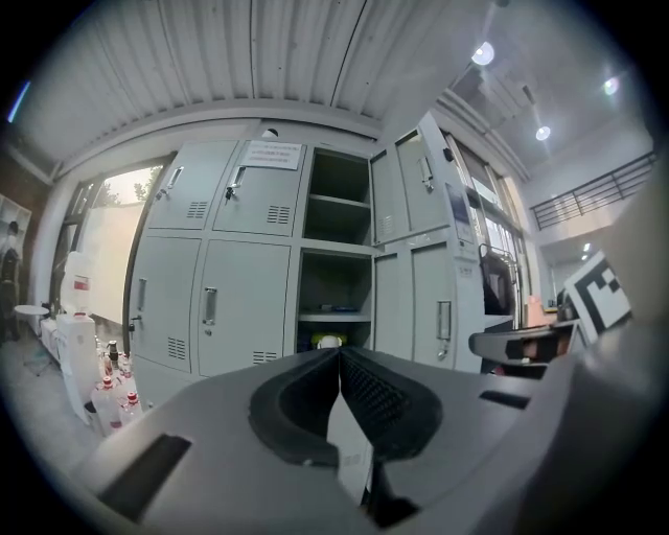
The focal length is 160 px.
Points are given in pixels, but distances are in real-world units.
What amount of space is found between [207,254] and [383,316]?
0.576m

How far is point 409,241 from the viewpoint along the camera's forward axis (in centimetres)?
43.2

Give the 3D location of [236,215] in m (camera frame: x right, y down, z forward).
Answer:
(-0.316, -0.168, 0.441)

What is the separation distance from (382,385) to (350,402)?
48mm

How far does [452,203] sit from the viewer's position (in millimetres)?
367

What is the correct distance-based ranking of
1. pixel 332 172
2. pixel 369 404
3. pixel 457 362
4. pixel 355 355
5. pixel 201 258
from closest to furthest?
pixel 369 404
pixel 355 355
pixel 457 362
pixel 201 258
pixel 332 172

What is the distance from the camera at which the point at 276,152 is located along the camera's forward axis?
0.513 m

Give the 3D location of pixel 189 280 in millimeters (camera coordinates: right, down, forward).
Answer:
(-436, 36, 371)

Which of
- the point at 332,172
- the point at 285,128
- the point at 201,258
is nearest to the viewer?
the point at 201,258

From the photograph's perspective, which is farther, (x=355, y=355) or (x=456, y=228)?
(x=456, y=228)

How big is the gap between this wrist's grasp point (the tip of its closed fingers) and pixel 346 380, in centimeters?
2.9

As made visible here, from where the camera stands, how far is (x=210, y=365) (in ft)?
1.123

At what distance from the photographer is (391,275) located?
0.472m

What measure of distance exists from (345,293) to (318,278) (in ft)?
0.583

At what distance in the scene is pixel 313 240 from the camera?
0.486 m

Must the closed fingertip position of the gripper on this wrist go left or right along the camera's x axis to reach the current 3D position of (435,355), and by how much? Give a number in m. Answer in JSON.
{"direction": "right", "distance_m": 0.230}

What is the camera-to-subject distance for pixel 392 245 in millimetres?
482

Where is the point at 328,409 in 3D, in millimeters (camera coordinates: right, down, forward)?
(-5, 97, 87)

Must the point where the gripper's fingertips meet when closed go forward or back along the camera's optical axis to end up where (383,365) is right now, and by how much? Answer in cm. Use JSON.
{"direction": "back", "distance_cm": 3.5}

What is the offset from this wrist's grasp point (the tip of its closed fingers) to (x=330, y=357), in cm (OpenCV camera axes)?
(-1.1, 0.6, -1.4)

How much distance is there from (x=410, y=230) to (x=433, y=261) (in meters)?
0.119

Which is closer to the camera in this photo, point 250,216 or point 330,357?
point 330,357

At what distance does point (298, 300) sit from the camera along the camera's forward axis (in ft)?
1.499

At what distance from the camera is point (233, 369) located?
0.359m

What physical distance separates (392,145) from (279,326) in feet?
2.488

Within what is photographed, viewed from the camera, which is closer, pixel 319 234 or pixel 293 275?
pixel 293 275

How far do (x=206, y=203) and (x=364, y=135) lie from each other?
1518 millimetres
